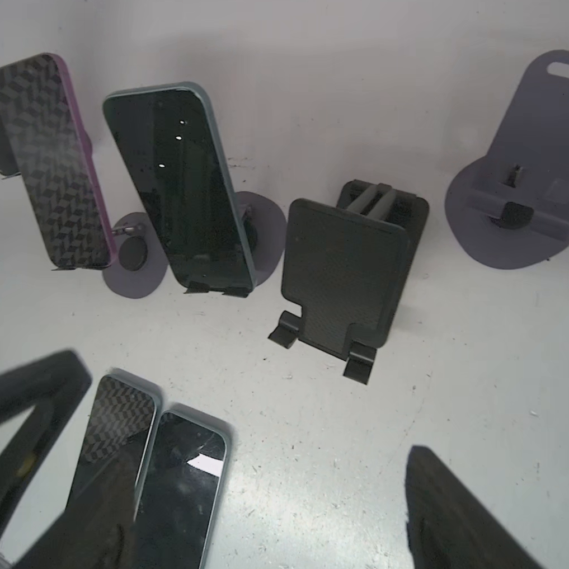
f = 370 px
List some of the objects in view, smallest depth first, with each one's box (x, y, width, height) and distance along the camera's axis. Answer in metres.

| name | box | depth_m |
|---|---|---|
| black phone stand | [269, 180, 160, 204] | 0.210 |
| black smartphone | [104, 83, 151, 214] | 0.222 |
| gray phone stand | [236, 191, 50, 95] | 0.337 |
| black smartphone | [69, 373, 90, 127] | 0.345 |
| black phone stand | [103, 212, 65, 87] | 0.372 |

